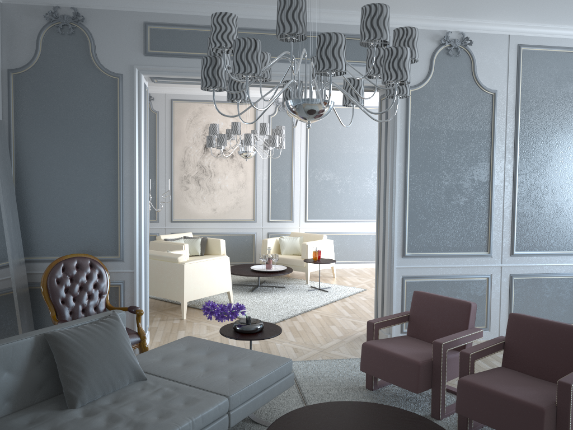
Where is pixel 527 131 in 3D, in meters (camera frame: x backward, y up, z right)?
(-4.34, 0.66, 2.11)

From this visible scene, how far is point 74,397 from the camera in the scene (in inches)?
85.6

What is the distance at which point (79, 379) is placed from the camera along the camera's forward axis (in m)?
2.21

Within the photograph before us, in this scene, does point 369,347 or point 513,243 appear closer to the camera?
point 369,347

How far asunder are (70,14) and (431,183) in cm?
316

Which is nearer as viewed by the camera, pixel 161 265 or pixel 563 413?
pixel 563 413

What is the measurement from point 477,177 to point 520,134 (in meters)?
0.54

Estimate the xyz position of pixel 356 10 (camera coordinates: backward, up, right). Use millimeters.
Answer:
(-3952, 1560, 555)

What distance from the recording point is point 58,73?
373 centimetres

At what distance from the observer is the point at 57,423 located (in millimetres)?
2034

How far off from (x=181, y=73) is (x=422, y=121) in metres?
2.02

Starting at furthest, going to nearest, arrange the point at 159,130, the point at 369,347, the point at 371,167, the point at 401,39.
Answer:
the point at 371,167 > the point at 159,130 > the point at 369,347 > the point at 401,39

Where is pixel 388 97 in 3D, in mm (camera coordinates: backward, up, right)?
(-2439, 537, 499)

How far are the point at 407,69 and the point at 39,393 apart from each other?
2155 mm

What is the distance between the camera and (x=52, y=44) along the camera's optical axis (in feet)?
12.2

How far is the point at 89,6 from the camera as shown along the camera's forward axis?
374 cm

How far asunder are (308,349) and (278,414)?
1189 millimetres

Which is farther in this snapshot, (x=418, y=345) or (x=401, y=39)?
(x=418, y=345)

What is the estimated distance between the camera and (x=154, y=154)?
24.3 ft

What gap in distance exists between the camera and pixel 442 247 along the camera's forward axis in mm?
4275

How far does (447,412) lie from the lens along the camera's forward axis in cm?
292

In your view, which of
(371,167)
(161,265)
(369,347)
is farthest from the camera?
(371,167)

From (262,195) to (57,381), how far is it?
216 inches
